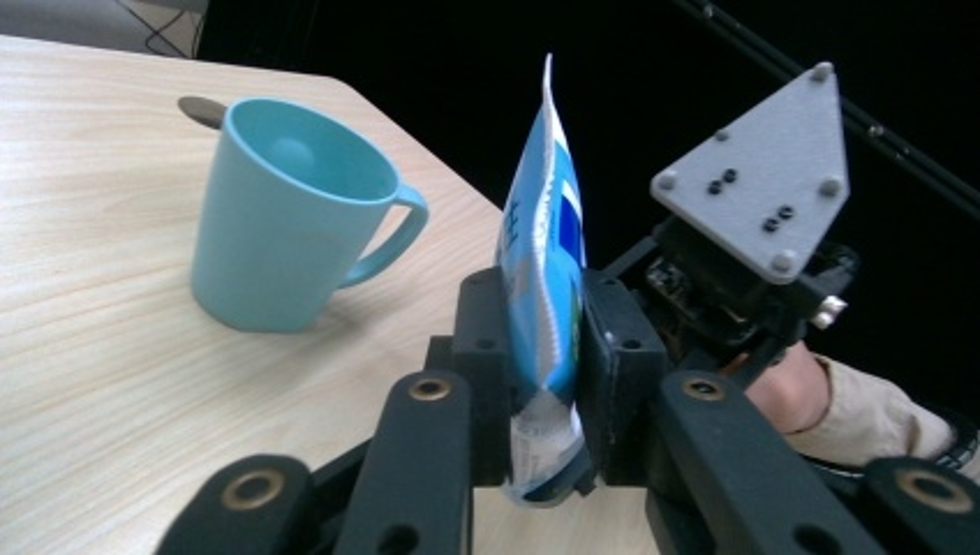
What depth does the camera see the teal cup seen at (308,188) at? Roughly 21.7 centimeters
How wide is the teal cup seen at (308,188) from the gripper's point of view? Roughly 11.1 centimeters
